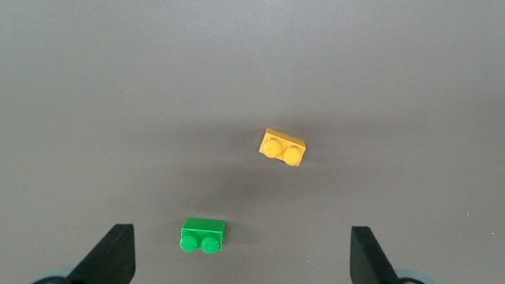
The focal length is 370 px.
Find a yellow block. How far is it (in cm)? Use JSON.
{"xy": [284, 148], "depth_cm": 52.5}
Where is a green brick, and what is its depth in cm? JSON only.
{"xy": [202, 233], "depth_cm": 54.7}
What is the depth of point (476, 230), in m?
0.58
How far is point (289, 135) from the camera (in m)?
0.56
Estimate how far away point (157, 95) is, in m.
0.56
